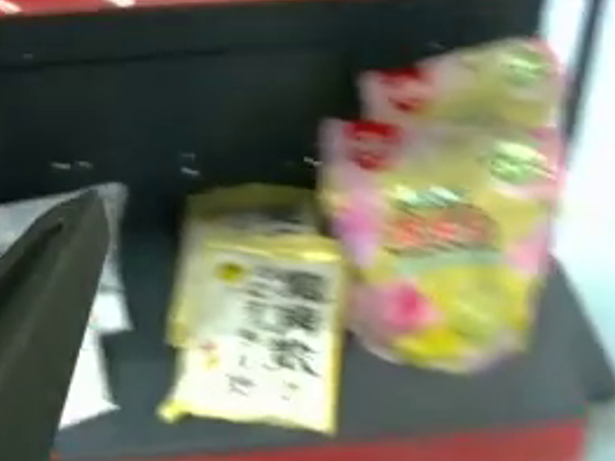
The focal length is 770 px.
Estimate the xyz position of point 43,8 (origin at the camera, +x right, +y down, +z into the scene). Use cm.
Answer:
(-10.2, -8.6, 30.4)

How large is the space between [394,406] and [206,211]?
275mm

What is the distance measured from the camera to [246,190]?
30.60 inches

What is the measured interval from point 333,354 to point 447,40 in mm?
300

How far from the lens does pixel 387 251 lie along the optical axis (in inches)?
22.56

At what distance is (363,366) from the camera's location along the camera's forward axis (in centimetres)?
63.2

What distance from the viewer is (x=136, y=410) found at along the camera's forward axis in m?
0.614

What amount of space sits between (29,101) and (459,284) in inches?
16.55

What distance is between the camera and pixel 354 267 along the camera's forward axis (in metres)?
0.593

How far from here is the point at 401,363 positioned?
2.069ft

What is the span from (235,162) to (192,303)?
6.63 inches

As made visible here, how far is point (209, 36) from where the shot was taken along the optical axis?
0.675 m

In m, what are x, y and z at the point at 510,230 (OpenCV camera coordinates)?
(0.148, 0.001, 0.548)

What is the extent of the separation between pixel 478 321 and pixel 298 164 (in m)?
0.269

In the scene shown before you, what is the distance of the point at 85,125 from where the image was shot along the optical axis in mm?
729

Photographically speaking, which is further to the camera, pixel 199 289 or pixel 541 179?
pixel 199 289

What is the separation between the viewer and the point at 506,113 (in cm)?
60.9

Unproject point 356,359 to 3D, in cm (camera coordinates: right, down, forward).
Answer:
(4.2, 10.8, 63.6)

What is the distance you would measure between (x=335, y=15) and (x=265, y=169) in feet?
0.591
